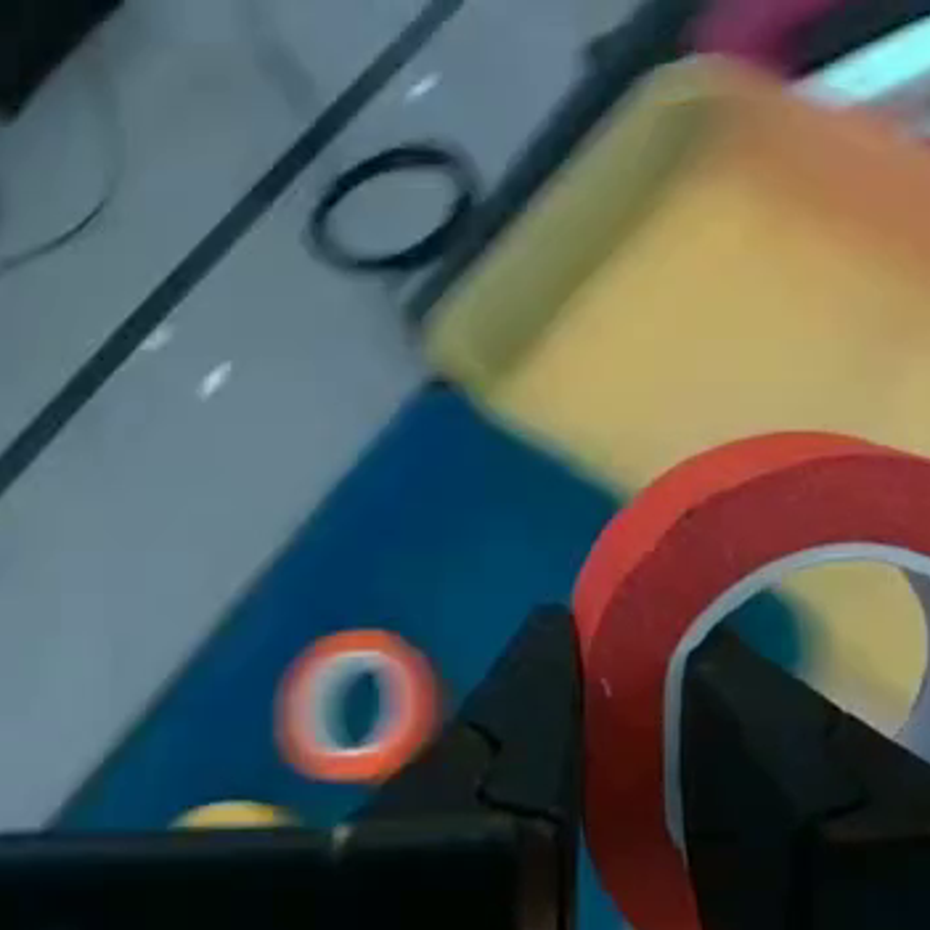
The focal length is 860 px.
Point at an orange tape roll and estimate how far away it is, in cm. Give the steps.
Position in the image: (353, 653)
Edge pixels: (276, 704), (435, 704)
Size in pixels = 435 - 276 = 159 px
Real size ≈ 7.0 cm
Depth = focal length * real size / size in pixels = 860 * 7.0 / 159 = 37.9 cm
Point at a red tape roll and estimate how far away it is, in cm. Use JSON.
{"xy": [788, 502], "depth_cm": 8.6}
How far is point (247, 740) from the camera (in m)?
0.368
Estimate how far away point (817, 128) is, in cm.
37.1
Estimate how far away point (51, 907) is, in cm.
3.6
